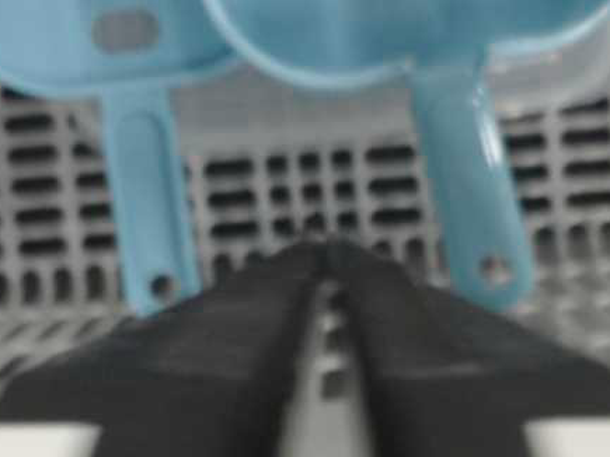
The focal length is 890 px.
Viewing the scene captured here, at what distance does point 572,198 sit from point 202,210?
16.1 cm

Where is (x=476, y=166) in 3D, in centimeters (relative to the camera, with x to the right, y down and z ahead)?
(5.4, -2.0, 27.7)

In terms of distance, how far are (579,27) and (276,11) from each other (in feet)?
0.333

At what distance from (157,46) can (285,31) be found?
4.4 centimetres

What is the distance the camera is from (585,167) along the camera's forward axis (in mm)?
385

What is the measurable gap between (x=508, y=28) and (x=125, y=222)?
5.76 inches

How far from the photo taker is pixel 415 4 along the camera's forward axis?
1.014ft

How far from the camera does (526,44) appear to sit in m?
0.277

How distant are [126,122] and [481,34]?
12.5 centimetres

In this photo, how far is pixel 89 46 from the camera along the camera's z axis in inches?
12.10

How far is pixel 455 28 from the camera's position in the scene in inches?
12.06

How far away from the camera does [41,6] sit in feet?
1.009

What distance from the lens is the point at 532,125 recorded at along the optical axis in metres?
0.376

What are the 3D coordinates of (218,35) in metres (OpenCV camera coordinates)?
(-0.030, -0.066, 0.305)

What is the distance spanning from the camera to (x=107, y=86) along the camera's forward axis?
30.7 centimetres

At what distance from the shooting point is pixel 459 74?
10.96 inches

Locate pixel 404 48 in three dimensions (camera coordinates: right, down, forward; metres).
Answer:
(0.035, -0.063, 0.308)

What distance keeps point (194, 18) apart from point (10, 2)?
2.48 inches
